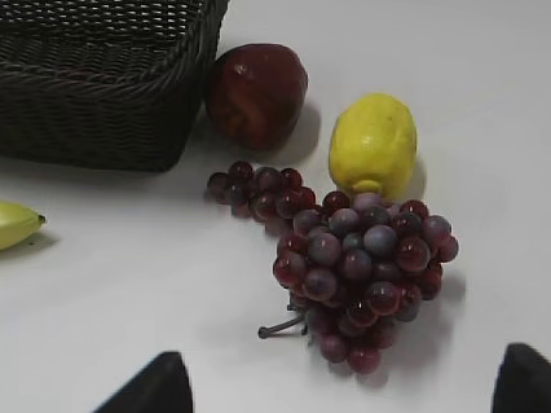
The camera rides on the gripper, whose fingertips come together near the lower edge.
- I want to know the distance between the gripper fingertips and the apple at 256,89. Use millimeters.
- 359 millimeters.
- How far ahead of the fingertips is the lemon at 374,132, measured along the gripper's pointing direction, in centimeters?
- 31.6 centimeters.
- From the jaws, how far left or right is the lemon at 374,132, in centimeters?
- Right: 2.4 centimeters.
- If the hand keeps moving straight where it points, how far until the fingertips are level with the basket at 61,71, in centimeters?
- 30.4 centimeters.
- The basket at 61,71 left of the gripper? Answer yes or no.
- Yes.
